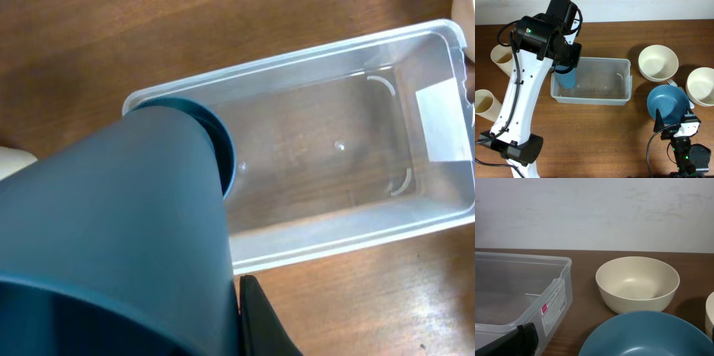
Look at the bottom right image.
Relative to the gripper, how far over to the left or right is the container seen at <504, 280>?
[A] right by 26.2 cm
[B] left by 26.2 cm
B
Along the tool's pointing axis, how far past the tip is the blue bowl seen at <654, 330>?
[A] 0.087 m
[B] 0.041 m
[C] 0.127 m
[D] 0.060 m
C
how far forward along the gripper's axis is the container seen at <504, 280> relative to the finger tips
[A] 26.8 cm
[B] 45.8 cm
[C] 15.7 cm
A
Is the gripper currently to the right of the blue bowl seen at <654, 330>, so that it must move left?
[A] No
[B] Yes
A
